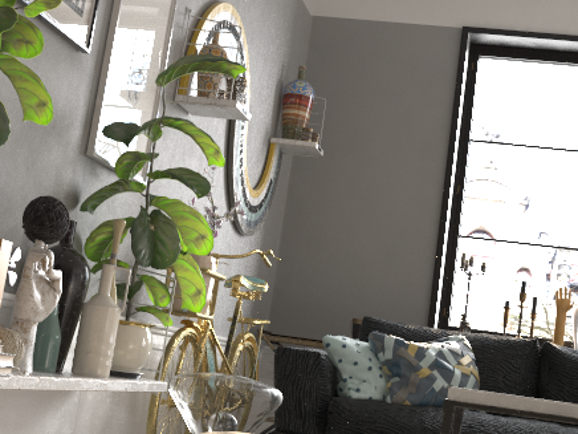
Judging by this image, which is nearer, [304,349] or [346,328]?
[304,349]

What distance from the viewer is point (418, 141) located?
6.94 m

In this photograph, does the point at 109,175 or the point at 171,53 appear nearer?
the point at 109,175

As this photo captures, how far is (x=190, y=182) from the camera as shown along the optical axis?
13.0ft

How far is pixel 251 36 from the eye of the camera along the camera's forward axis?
19.2 feet

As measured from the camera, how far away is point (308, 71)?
7.14 meters

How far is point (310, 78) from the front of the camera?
7.13 metres

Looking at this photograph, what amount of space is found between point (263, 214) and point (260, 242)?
24 centimetres

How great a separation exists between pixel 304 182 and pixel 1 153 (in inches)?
150

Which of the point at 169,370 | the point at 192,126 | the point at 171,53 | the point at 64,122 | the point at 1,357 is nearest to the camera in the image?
the point at 1,357

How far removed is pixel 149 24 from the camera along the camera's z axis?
14.2 feet

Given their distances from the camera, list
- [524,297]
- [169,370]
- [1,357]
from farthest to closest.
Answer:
1. [524,297]
2. [169,370]
3. [1,357]

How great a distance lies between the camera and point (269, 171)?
21.1 ft

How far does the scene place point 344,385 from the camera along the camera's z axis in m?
5.30

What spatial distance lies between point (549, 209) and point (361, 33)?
31214 mm

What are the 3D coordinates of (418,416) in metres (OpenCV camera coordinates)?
(0.56, 0.85, 5.10)

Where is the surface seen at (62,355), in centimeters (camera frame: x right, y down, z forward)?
(-67, 41, 354)

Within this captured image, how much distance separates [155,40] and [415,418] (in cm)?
196

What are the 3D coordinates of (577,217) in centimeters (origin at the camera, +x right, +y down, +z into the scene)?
(916, -1, 3711)

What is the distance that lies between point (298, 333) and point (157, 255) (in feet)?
10.3

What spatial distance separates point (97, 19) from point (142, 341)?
1.07 meters

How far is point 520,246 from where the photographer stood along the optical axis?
3730 cm

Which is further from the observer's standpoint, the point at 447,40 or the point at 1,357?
the point at 447,40
